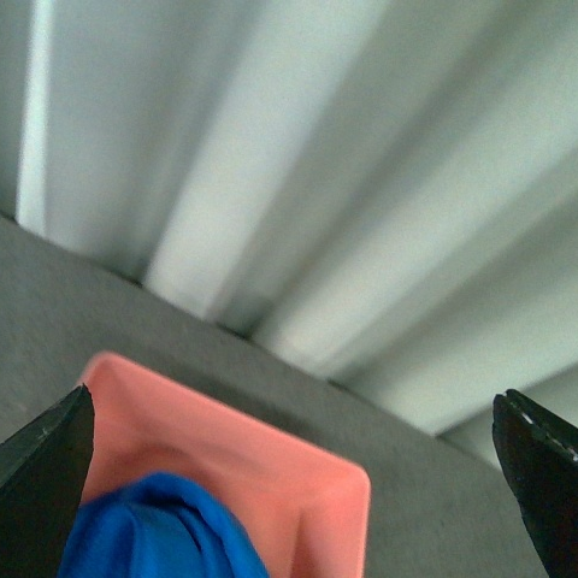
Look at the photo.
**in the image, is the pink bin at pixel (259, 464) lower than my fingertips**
Yes.

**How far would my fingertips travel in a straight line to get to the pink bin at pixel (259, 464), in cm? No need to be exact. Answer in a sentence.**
The straight-line distance between the gripper tips and the pink bin at pixel (259, 464) is 36 cm.

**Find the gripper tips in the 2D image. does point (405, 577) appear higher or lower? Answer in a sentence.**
Point (405, 577) is lower in the 2D image.

